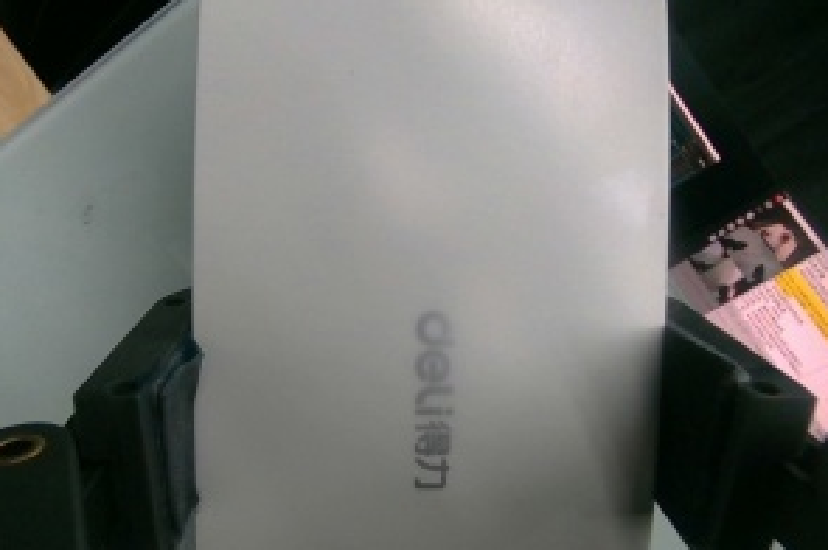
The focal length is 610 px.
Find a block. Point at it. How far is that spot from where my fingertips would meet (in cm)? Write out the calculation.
Where the fingertips would meet: pixel (412, 343), depth ~ 11.2 cm
Block: pixel (430, 296), depth ~ 8.0 cm
Forward = object depth - fingertip depth = 8.0 - 11.2 = -3.2 cm
Right of the fingertips ~ 0.0 cm
Down from the fingertips ~ -0.8 cm
Straight-line distance = sqrt(forward**2 + right**2 + down**2) = sqrt((-3.2)**2 + 0.0**2 + (-0.8)**2) = 3.3 cm
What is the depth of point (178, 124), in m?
0.112
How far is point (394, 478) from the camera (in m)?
0.081
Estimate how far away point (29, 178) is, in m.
0.112
